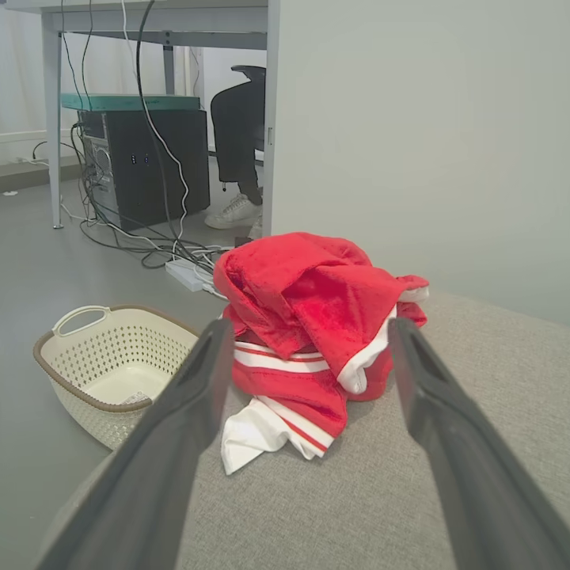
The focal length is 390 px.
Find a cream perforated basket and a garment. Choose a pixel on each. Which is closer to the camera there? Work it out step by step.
Cream perforated basket: pixel (109, 361), depth ≈ 86.0 cm
Garment: pixel (240, 101), depth ≈ 159.0 cm
Compare the depths: 86.0 < 159.0
Answer: cream perforated basket
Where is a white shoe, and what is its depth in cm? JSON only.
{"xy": [240, 214], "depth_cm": 180.8}
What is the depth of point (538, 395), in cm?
33.4
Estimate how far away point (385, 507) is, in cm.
24.1
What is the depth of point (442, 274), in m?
0.81
